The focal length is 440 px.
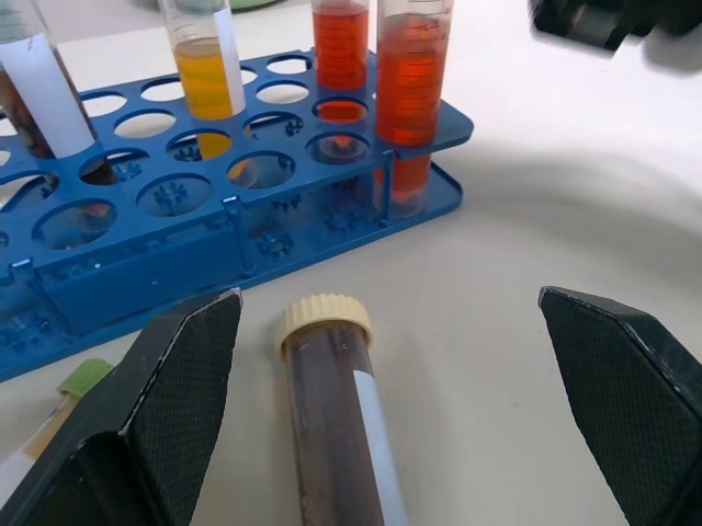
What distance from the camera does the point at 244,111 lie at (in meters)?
0.21

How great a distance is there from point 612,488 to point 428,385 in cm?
8.5

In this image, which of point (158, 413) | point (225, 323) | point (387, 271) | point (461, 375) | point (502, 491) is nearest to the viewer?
point (158, 413)

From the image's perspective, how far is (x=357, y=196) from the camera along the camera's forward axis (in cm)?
22.3

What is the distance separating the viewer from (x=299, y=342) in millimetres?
142

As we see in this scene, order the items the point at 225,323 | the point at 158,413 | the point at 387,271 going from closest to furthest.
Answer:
the point at 158,413 < the point at 225,323 < the point at 387,271

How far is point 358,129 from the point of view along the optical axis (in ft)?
0.66

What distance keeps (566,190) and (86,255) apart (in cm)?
22.7

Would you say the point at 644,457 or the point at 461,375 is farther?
the point at 461,375

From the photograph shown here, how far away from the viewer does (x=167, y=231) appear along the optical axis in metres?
0.15

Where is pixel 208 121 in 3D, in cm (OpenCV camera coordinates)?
(-6.9, -6.9, 20.9)

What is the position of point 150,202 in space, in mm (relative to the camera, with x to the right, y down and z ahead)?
(-79, -25, 171)

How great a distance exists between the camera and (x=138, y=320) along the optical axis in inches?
7.01

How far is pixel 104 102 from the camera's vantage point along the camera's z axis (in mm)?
256

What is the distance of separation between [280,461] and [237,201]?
9.4 centimetres

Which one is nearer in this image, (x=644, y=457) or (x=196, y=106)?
(x=644, y=457)

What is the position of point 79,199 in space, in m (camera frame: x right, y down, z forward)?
(-0.105, -0.025, 0.166)

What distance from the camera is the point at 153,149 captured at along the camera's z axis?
0.623ft

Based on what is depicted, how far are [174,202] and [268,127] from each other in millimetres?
66

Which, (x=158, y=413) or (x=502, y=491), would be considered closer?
(x=158, y=413)

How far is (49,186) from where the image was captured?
0.605ft

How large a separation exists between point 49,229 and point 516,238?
0.20 m

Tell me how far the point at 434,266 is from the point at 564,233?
69 millimetres
